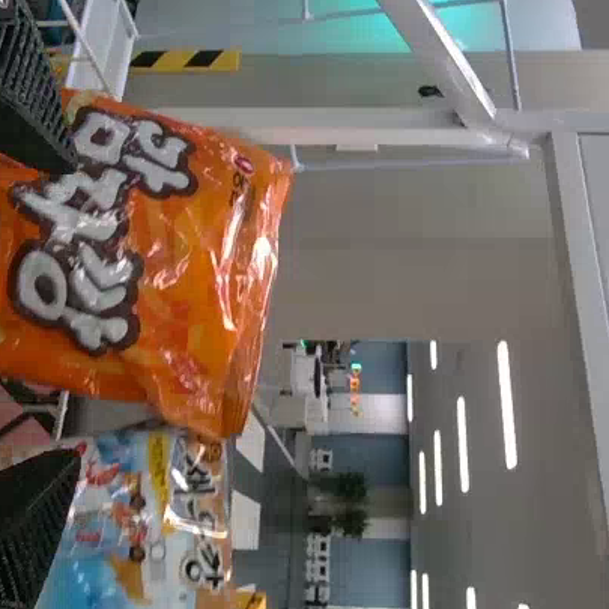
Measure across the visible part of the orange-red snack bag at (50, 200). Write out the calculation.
Actual size ≈ 13.2 cm
Opposite edges: (2, 373), (81, 94)
Size in the image = √((81 - 2)² + (373 - 94)²) = 290 px
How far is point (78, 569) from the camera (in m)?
0.21
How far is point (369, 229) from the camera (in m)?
1.60
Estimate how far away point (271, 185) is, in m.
0.30
